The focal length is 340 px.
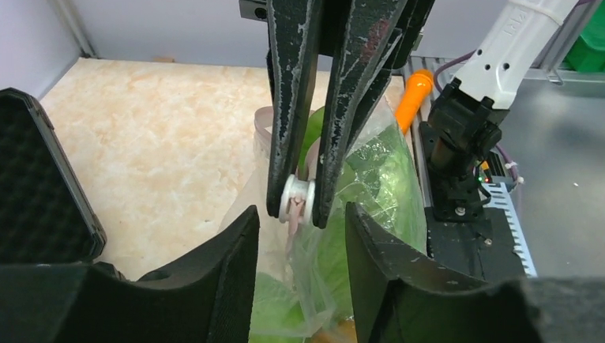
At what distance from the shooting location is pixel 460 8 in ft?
2.151

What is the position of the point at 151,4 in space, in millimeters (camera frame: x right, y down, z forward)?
(-320, -353, 711)

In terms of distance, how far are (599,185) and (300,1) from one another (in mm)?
621

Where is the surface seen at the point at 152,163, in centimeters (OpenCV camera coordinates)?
(-24.3, -1.4, 55.4)

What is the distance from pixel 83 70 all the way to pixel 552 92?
96.4 cm

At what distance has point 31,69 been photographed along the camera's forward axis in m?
0.667

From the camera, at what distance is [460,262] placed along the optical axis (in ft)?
1.436

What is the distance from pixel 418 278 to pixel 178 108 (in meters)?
0.639

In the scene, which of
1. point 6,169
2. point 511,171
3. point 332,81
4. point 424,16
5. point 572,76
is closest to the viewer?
point 332,81

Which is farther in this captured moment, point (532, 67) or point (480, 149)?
point (532, 67)

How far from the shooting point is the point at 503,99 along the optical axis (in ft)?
1.302

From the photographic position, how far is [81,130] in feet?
1.986

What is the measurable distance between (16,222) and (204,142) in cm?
27.4

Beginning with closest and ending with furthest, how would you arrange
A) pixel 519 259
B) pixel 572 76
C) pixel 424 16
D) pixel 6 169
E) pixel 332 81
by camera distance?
pixel 332 81
pixel 424 16
pixel 6 169
pixel 519 259
pixel 572 76

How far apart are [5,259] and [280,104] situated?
43.9 cm

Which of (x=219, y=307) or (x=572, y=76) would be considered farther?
(x=572, y=76)

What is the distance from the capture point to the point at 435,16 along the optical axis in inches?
26.51

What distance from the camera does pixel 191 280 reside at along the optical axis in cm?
6.8

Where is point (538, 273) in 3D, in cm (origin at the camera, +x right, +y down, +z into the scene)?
(29.9, 12.9, 42.8)

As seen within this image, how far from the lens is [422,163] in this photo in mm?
538

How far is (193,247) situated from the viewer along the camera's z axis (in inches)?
18.05

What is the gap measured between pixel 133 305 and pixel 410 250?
72 mm

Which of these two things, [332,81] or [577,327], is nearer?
[577,327]
